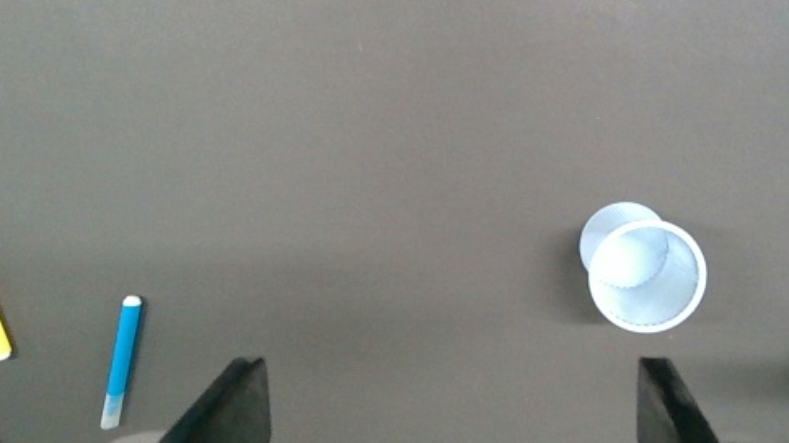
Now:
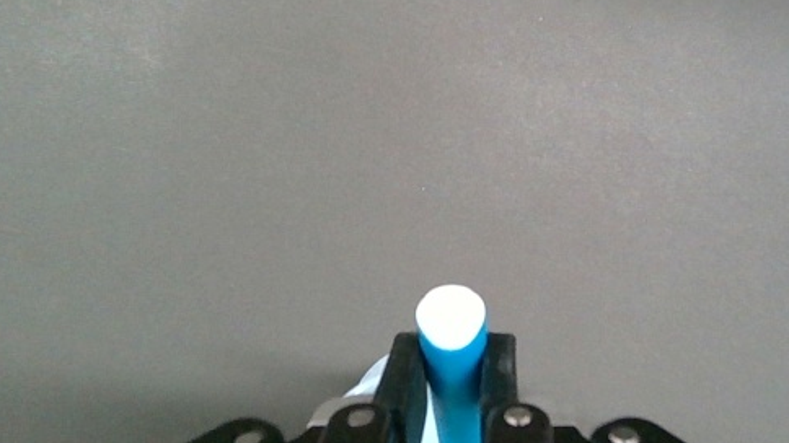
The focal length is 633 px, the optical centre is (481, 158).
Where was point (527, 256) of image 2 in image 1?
[665, 145]
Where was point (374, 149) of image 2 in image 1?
[564, 99]
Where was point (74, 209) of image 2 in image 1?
[406, 166]
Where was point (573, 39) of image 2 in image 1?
[674, 4]
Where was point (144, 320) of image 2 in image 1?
[459, 217]
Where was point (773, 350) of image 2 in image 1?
out of view
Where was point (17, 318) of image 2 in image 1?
[394, 228]
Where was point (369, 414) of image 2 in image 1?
on the gripper
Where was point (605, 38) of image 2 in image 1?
out of view
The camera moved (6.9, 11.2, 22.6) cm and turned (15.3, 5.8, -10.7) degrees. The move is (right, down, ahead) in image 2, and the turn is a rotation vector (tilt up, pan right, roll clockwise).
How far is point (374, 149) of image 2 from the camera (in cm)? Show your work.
In image 1: (564, 99)
Lens distortion: small
Corrected for the turn = (564, 99) rotated by (-15.3, -5.8, 10.7) degrees = (494, 279)
Shift in y = 279 - 149 = 130 px
Pixels from centre = 279 - 158 = 121 px
Depth = (focal length * move down - pixels from centre * move ahead) / shift = (633 * 11.2 - 121 * 22.6) / 130 = (7089.6 - 2734.6) / 130 = 4355 / 130 = 33.5 cm
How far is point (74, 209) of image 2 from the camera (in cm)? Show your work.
In image 1: (406, 166)
Lens distortion: small
Corrected for the turn = (406, 166) rotated by (-15.3, -5.8, 10.7) degrees = (319, 319)
Shift in x = 319 - 74 = 245 px
Pixels from centre = 319 - 481 = -162 px
Depth = (focal length * move right - pixels from centre * move ahead) / shift = (633 * 6.9 - (-162) * 22.6) / 245 = (4367.7 - (-3661.2)) / 245 = 8028.9 / 245 = 32.8 cm
